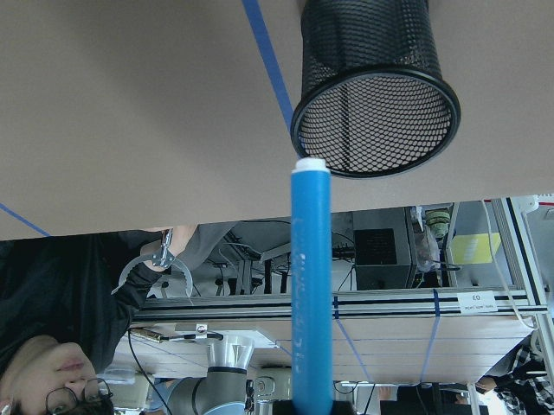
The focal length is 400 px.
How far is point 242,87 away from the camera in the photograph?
32.7 centimetres

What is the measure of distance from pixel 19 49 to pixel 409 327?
1070 mm

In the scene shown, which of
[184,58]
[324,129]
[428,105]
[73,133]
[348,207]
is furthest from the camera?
[348,207]

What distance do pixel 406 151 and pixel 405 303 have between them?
857 millimetres

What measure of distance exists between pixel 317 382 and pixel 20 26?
0.31 metres

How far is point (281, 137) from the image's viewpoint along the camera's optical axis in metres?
0.38

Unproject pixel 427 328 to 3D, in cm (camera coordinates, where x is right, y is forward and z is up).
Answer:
(41.5, 110.3, -34.0)

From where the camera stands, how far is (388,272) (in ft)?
5.24

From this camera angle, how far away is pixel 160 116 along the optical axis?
1.186 feet

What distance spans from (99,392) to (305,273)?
879 mm

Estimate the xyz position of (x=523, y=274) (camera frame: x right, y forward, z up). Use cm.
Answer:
(61.0, 98.7, -17.0)

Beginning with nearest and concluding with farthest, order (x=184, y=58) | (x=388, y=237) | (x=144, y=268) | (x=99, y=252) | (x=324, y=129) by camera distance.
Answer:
(x=324, y=129) → (x=184, y=58) → (x=99, y=252) → (x=144, y=268) → (x=388, y=237)

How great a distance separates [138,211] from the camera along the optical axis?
1.714 feet

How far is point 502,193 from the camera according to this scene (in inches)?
17.52

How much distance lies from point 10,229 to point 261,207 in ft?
1.27

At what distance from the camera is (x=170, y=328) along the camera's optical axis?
47.03 inches

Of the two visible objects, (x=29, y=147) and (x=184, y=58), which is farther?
(x=29, y=147)

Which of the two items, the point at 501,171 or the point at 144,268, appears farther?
the point at 144,268

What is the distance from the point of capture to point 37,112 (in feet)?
1.20

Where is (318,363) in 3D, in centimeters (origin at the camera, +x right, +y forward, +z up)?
(1.3, 13.1, -5.2)

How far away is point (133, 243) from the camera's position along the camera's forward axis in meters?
1.12

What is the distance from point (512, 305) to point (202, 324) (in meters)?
0.81
